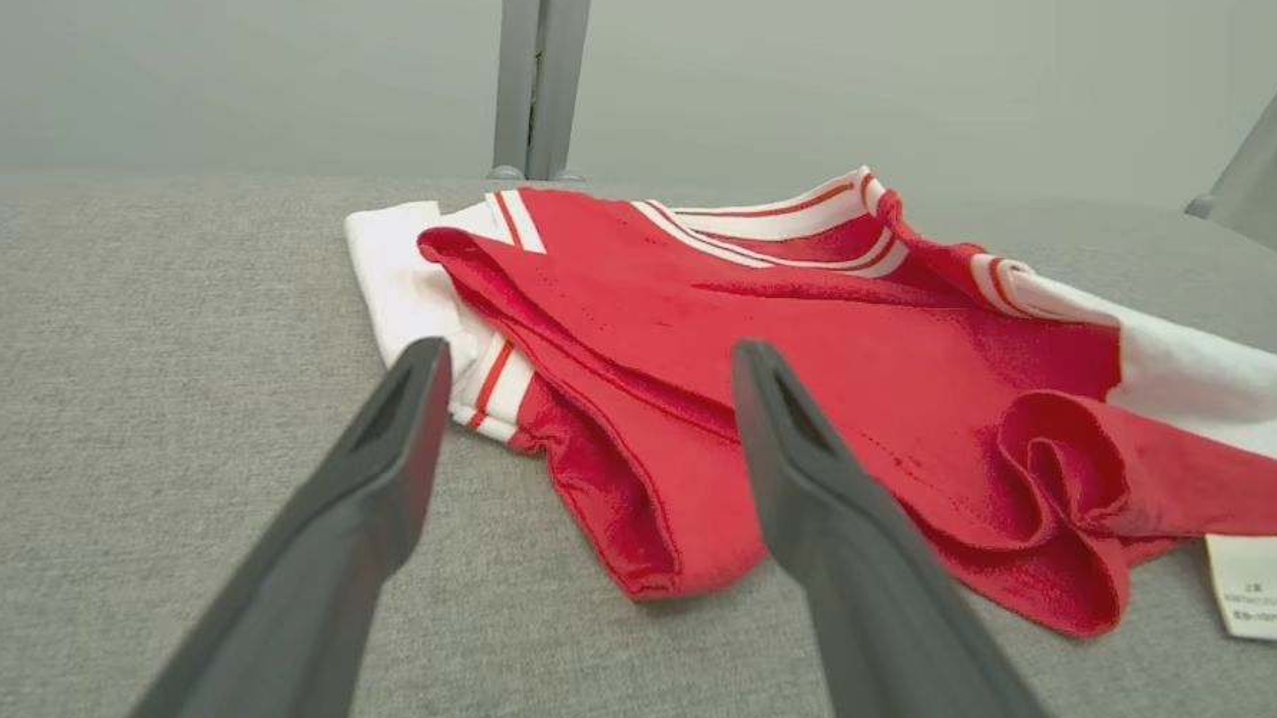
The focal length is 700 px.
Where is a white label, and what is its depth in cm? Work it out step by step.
Pixel: (1249, 559)
Edge pixels: (1246, 536), (1266, 637)
Apparent size = √((1266 - 1246)² + (637 - 536)²) = 103 px
True size ≈ 3.0 cm
Depth = focal length × true size / apparent size = 700 × 3.0 / 103 = 20.4 cm
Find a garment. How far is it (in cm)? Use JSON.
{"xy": [1077, 434], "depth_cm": 20.7}
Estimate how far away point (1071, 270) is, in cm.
38.4
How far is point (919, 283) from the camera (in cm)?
29.1
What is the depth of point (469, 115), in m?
0.65
